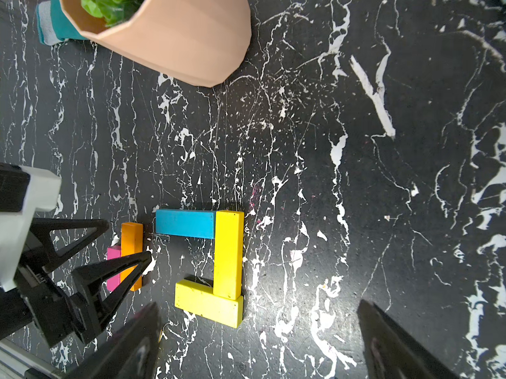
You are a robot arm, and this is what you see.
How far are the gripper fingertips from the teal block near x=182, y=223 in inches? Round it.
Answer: 8
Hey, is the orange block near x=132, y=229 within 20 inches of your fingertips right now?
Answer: Yes.
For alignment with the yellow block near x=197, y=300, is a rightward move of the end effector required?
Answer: No.
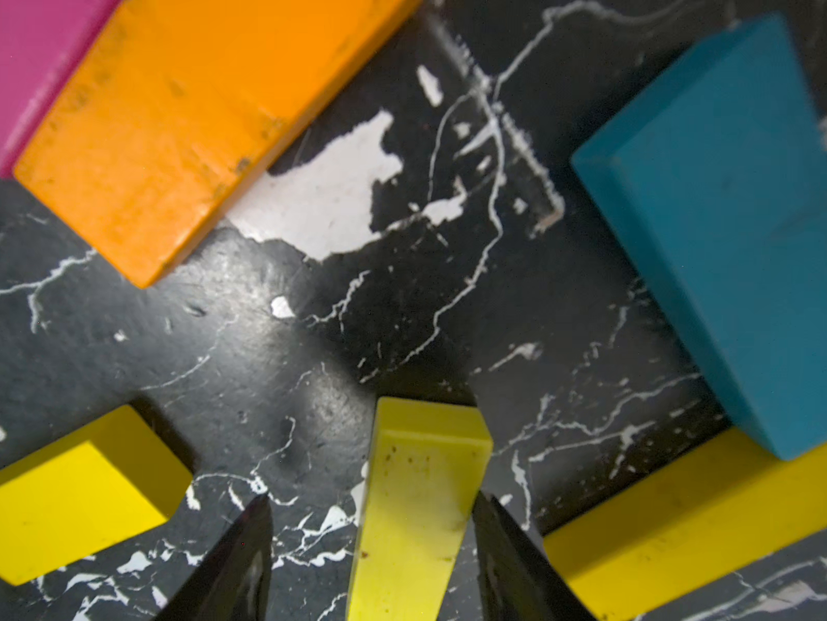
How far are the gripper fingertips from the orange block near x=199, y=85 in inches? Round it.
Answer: 4
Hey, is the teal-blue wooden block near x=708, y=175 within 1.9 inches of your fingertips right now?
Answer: No.
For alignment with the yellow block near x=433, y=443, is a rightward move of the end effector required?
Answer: Yes.
